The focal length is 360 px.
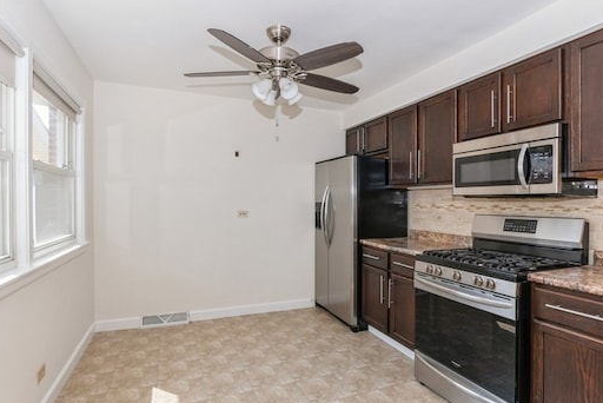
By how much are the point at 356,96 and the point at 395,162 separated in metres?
0.97

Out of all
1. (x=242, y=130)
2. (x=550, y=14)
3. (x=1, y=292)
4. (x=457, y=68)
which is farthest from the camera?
(x=242, y=130)

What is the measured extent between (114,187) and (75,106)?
3.18ft

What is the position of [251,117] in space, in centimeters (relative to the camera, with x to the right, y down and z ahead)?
(-60, -101, 435)

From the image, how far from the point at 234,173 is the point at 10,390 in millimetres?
2830

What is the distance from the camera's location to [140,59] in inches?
124

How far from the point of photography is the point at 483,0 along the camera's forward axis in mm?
2146

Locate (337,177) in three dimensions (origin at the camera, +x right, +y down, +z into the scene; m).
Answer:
(0.40, -0.27, 4.03)

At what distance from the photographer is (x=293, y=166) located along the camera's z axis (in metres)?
4.55

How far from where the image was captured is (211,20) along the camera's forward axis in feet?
8.00

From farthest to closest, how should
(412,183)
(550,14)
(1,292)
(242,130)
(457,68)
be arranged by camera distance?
(242,130), (412,183), (457,68), (550,14), (1,292)

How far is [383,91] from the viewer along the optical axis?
387cm

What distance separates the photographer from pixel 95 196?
12.3 ft

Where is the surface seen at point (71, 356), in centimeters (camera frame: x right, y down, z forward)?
(-180, 121, 290)

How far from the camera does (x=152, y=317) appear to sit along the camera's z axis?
3.94m

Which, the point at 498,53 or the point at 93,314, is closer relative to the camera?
the point at 498,53

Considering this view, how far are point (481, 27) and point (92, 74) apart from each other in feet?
11.4

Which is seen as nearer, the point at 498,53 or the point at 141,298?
the point at 498,53

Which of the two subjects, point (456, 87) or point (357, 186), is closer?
point (456, 87)

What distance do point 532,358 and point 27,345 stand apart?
2.83 meters

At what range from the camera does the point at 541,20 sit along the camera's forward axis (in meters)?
2.23

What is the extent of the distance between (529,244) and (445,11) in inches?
66.9

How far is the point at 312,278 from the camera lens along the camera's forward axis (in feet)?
15.2
